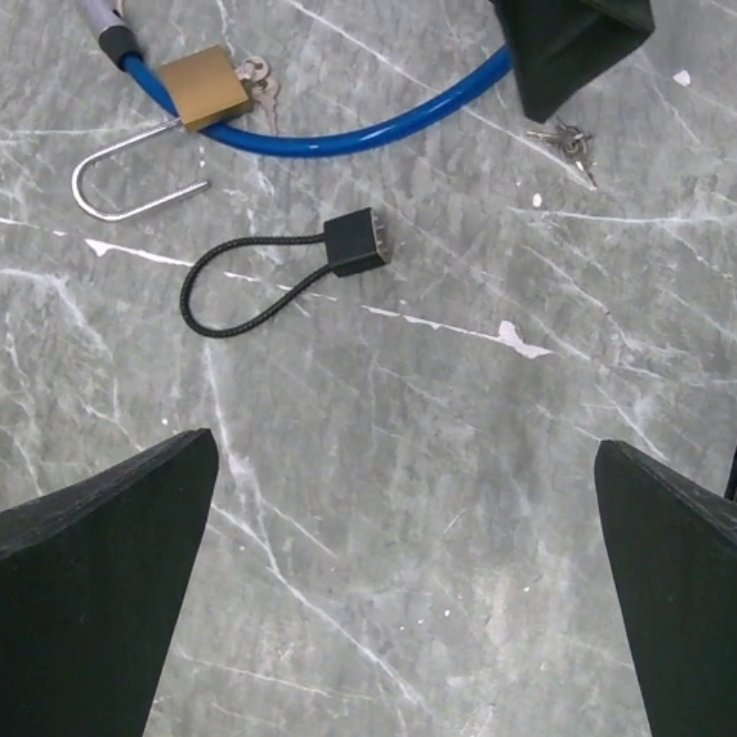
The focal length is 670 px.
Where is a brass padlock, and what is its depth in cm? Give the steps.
Location: (208, 86)
Opposite edges: (173, 103), (235, 72)
Apparent size = √((235 - 173)² + (103 - 72)²) = 69 px
Physical size ≈ 4.5 cm
Distance = focal length · physical size / apparent size = 670 · 4.5 / 69 = 43.7 cm
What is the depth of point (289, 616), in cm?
37.2
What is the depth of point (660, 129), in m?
0.372
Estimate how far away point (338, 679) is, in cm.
35.9
